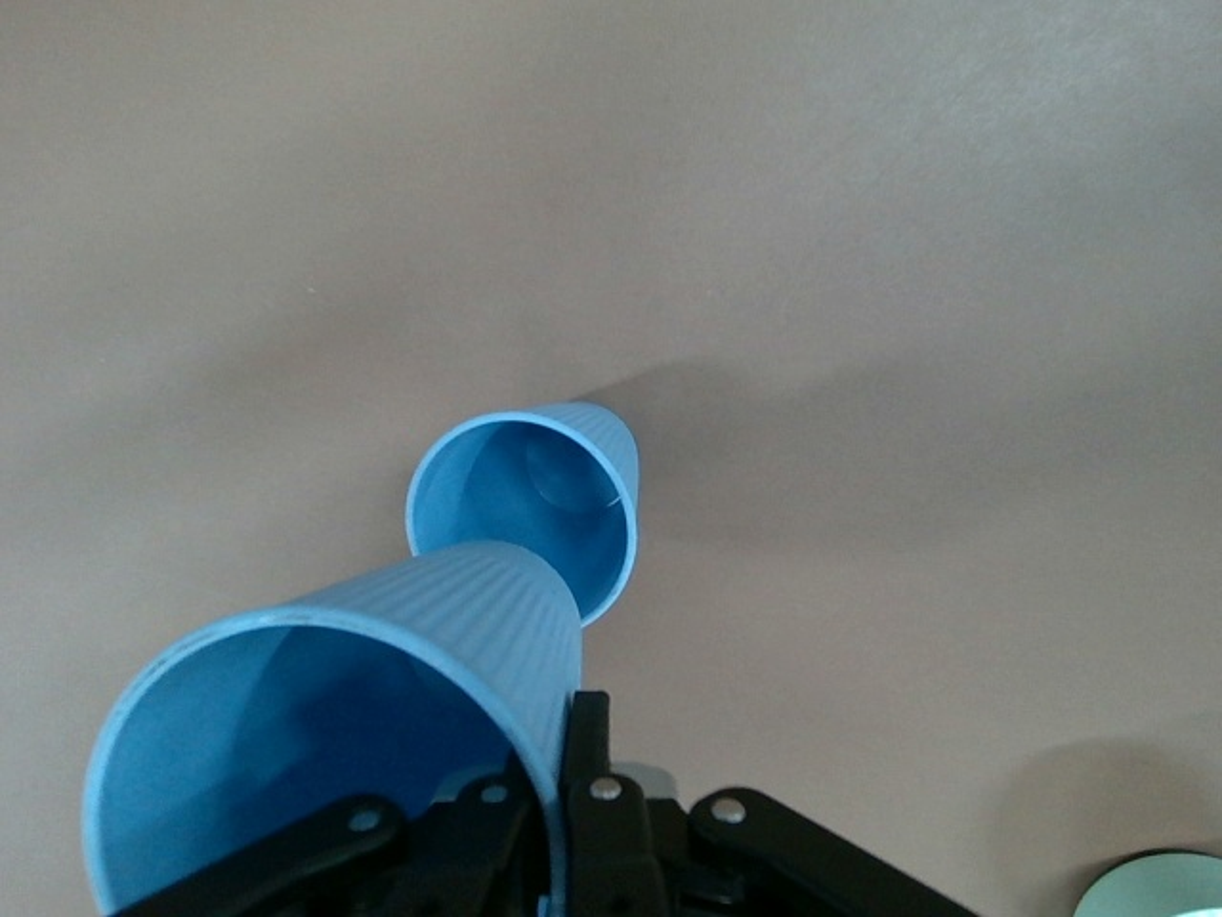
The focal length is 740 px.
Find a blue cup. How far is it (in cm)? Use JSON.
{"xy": [396, 682], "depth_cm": 20.4}
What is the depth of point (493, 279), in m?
0.339
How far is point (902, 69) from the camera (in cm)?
29.1
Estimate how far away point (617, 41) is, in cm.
30.5
